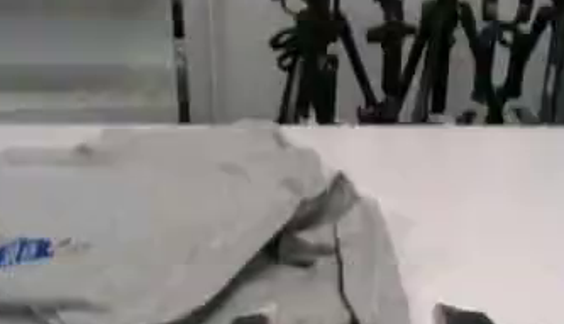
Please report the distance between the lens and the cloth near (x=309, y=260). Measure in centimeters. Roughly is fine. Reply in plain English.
The z-distance from the camera to the cloth near (x=309, y=260) is 32 cm.
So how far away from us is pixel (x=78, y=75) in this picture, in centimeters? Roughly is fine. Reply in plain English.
Seen from the camera, pixel (x=78, y=75) lies at a depth of 124 cm.
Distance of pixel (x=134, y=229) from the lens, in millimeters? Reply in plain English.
The camera is separated from pixel (x=134, y=229) by 366 mm.
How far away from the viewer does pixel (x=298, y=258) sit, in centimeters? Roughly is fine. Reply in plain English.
Pixel (x=298, y=258) appears at a camera distance of 32 cm.
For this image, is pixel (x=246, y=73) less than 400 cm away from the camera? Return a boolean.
True
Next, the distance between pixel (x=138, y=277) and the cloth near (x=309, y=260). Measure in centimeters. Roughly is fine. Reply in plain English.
distance from pixel (x=138, y=277) to the cloth near (x=309, y=260) is roughly 9 cm
